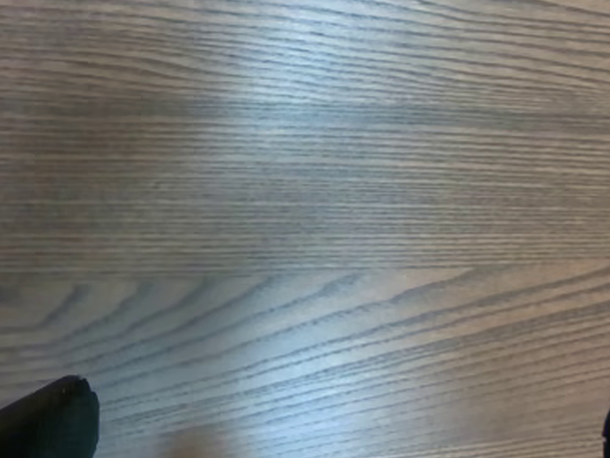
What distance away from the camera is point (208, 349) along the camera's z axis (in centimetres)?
29.8

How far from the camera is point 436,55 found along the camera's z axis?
0.28 m

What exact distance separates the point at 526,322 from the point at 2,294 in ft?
0.95

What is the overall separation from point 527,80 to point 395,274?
13.1 cm

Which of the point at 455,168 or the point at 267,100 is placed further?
the point at 455,168

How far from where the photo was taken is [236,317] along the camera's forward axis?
0.972ft

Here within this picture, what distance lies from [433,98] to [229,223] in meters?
0.13

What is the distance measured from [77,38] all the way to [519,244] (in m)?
0.26

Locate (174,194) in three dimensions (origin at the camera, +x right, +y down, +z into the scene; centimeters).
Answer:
(-6.4, -1.7, 27.5)

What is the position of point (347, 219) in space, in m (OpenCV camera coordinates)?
(0.023, -0.005, 0.292)

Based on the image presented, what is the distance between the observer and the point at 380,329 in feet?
1.02

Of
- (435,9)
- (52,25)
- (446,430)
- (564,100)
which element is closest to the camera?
(52,25)

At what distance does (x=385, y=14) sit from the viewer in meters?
0.27

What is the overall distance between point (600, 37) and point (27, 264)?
0.33m

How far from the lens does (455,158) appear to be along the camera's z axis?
11.49 inches

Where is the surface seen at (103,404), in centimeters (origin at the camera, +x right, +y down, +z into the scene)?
(-10.6, 9.2, 29.7)

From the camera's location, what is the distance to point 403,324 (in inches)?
12.33

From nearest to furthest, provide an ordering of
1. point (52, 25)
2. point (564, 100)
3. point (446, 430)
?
1. point (52, 25)
2. point (564, 100)
3. point (446, 430)

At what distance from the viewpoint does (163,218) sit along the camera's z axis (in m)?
0.28

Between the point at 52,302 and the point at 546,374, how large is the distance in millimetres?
294

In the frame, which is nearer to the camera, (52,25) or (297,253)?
(52,25)

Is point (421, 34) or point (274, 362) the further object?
point (274, 362)

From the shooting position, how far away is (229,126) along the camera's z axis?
27.0 centimetres
